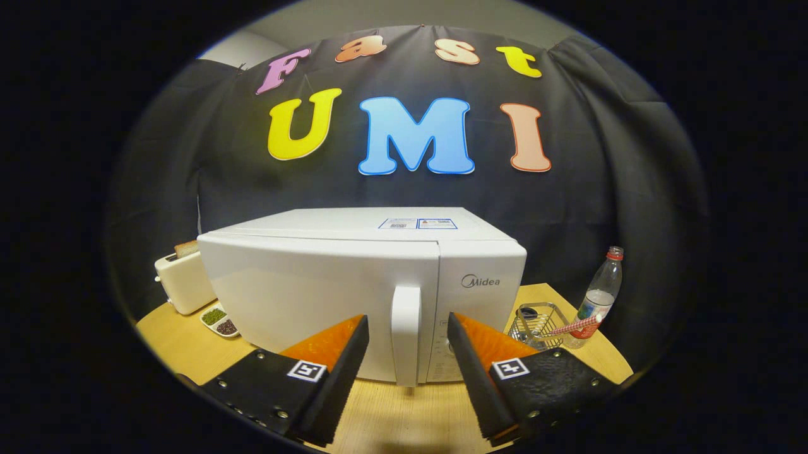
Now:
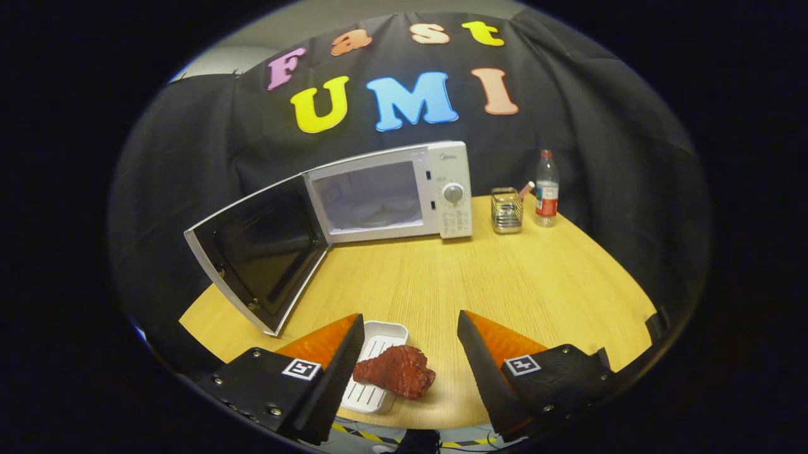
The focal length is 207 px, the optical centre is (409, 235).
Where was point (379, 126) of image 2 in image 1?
[363, 166]
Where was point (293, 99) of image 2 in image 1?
[273, 110]
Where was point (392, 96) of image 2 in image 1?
[391, 124]
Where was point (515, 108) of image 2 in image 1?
[547, 164]
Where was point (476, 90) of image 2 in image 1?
[502, 132]
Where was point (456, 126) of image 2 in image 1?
[468, 181]
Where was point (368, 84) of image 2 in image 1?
[364, 104]
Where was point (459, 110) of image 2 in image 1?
[477, 158]
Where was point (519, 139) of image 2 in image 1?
[546, 208]
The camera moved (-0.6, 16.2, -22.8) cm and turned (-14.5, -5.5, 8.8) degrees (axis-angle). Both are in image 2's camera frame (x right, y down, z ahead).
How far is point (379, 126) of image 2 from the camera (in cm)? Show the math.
Match in image 1: (363, 166)
Lens distortion: too large to triangulate
Estimated depth ~ 74.3 cm
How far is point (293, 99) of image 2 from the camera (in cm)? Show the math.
Match in image 1: (273, 110)
Lens distortion: too large to triangulate
Estimated depth ~ 67.0 cm
